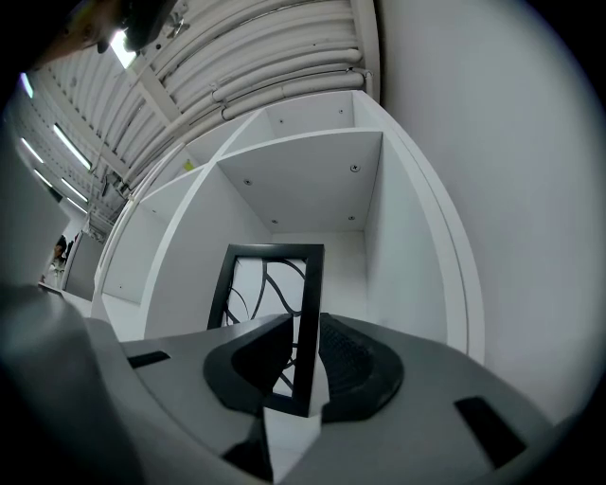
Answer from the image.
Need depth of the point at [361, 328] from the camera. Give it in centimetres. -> It's about 7.3 cm away.
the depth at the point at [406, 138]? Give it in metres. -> I'd say 0.123 m.
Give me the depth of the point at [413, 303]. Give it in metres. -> 0.095 m or so.
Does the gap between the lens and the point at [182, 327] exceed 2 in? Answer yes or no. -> yes
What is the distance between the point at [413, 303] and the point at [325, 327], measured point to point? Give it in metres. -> I get 0.075 m.
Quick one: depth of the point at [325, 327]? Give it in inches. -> 3.6 in from the camera.
